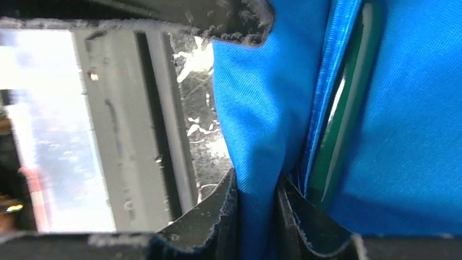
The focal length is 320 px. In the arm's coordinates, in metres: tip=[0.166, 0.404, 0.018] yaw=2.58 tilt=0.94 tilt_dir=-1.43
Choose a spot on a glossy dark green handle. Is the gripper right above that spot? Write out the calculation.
Glossy dark green handle: pixel (352, 80)
Going straight down, the gripper lands at: (272, 173)
Error right in the picture: about 0.045 m
Error up in the picture: about 0.046 m
Picture right, in the arm's axes = (cos(yaw), sin(yaw)) = (cos(2.58), sin(2.58)) = (-0.846, 0.533)
Picture up, in the arm's axes = (-sin(yaw), cos(yaw)) = (-0.533, -0.846)
Move = error right * picture right + error up * picture up = 0.045 * (-0.846, 0.533) + 0.046 * (-0.533, -0.846) = (-0.063, -0.015) m
New position = tip + move = (0.166, 0.404) + (-0.063, -0.015) = (0.103, 0.389) m
Length of the move = sqrt((-0.063)^2 + (-0.015)^2) = 0.065 m
Lined up (within 0.02 m)? 0.065 >= 0.02, so no
